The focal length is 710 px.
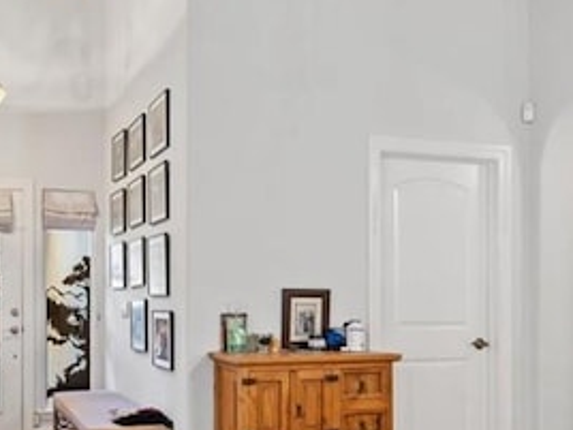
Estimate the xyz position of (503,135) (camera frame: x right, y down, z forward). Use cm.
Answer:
(134, -48, 496)

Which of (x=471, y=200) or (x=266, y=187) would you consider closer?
(x=266, y=187)

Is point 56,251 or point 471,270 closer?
point 471,270

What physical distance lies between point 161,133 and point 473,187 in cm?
203

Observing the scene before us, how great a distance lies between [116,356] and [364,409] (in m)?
2.34

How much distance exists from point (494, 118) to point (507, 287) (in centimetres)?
108

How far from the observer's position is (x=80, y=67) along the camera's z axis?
6.02 meters

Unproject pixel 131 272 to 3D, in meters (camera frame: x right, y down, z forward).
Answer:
(-1.12, 0.41, 4.99)

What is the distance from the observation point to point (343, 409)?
380 centimetres

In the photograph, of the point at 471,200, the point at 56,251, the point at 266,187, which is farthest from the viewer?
the point at 56,251

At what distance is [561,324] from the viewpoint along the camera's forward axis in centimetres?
486

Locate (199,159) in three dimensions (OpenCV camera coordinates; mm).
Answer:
(-490, -305, 3961)

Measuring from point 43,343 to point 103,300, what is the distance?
626 mm

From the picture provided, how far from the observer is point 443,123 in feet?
15.7

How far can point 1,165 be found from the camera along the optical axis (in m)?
5.65

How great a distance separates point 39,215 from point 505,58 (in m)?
3.62

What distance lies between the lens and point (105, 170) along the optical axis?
5.98 m

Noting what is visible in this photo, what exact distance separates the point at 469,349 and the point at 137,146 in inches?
102

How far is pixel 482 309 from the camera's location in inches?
191

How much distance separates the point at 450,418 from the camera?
183 inches

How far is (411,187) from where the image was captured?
4673 mm

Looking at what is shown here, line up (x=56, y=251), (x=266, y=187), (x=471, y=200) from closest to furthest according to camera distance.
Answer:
(x=266, y=187)
(x=471, y=200)
(x=56, y=251)

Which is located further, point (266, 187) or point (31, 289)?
point (31, 289)
